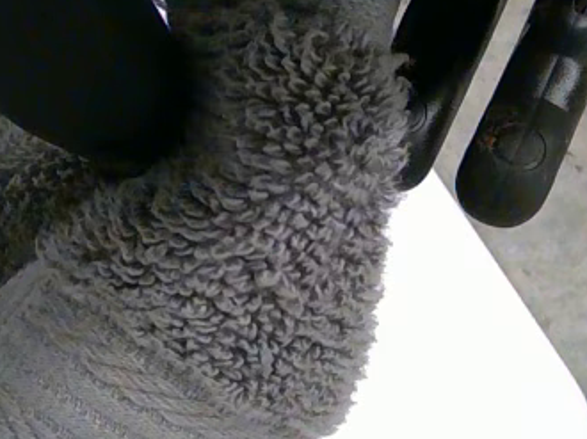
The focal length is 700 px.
[INFO] camera distance pixel (475, 351) minus pixel (395, 374) (m): 0.110
[INFO] range to pixel (571, 399) (m): 0.647
[INFO] distance from camera to pixel (410, 352) (m): 0.441
[INFO] pixel (429, 423) depth (m): 0.415
[INFO] depth at pixel (500, 31) (m): 0.607
